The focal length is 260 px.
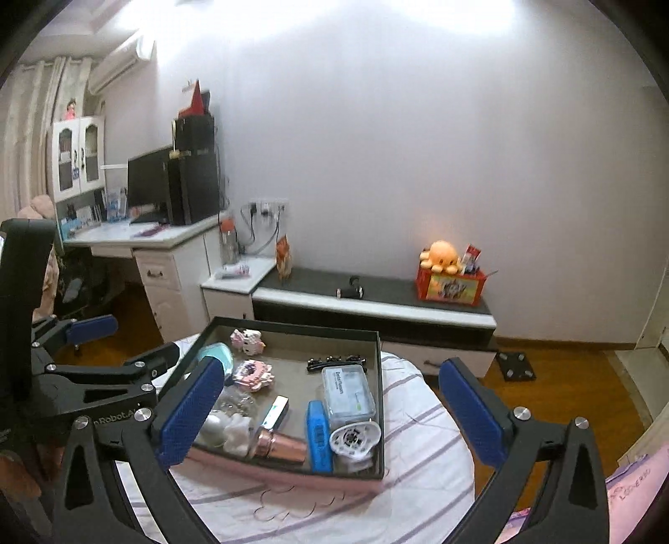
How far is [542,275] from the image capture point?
47.41 inches

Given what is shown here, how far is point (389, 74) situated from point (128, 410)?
1.452 metres

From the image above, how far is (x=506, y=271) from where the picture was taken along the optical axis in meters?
1.262

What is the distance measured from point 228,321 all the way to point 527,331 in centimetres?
184.4

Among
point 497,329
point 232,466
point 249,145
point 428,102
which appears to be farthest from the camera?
point 497,329

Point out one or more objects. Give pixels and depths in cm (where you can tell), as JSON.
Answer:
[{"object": "blue box", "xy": [318, 431], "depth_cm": 27.7}, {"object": "striped white cloth", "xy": [422, 451], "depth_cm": 25.9}, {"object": "rose-gold tube", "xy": [280, 445], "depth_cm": 22.4}, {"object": "clear floss box", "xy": [346, 391]}]

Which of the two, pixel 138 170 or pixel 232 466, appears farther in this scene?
pixel 138 170

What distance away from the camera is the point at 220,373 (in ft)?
0.328

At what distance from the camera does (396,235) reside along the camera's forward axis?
1323 millimetres

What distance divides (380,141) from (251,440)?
1291mm

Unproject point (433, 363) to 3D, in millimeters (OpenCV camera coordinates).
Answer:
(509, 374, 1151)

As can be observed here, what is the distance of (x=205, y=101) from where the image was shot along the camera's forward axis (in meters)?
1.003

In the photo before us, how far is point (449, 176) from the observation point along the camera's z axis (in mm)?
1121

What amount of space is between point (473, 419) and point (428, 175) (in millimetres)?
1307

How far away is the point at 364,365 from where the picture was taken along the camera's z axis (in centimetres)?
39.8

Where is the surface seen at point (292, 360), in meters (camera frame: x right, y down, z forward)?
(-0.060, 0.121, 0.409)

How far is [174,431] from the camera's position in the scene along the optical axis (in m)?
0.060

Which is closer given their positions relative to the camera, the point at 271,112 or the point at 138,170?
the point at 271,112
